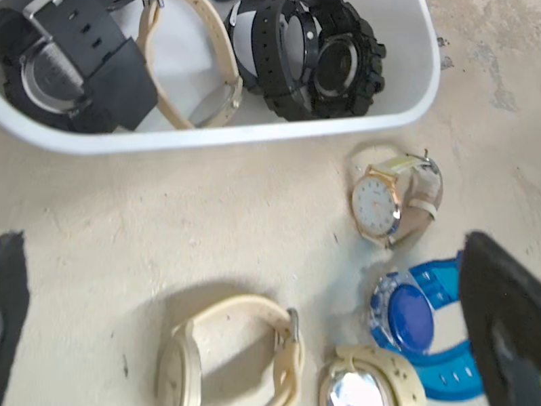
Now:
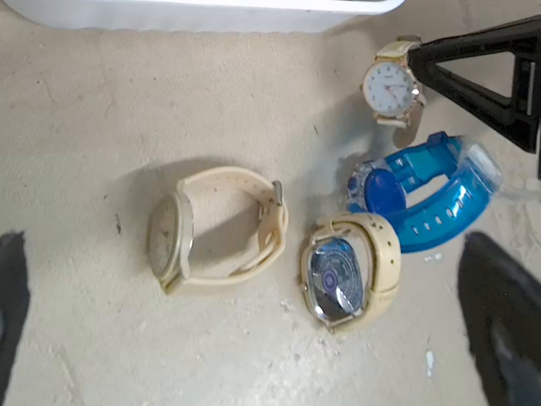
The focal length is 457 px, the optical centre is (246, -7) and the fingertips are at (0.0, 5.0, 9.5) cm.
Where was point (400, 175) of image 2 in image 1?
[427, 290]
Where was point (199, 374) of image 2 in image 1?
out of view
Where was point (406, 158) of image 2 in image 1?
[433, 272]
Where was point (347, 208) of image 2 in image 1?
[370, 333]
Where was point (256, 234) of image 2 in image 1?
[271, 367]
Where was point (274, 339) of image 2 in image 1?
out of view
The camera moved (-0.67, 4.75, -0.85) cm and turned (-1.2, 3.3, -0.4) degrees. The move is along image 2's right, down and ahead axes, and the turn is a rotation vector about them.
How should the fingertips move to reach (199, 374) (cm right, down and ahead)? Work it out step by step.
In image 1: out of view, so can't triangulate
Depth by eye: about 19.1 cm
Right of the camera: about -1.9 cm
Down from the camera: about 15.0 cm
Offset = (right, down, depth) - fingertips = (-1.9, 15.0, 19.1) - (0.0, 5.0, 9.5) = (-1.9, 10.0, 9.6) cm
Between the fingers? no
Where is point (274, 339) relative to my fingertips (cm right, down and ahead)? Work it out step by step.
In image 1: out of view, so can't triangulate
Depth by eye: about 21.1 cm
Right of the camera: about 1.4 cm
Down from the camera: about 15.0 cm
Offset = (right, down, depth) - fingertips = (1.4, 15.0, 21.1) - (0.0, 5.0, 9.5) = (1.4, 10.0, 11.6) cm
Between the fingers? no
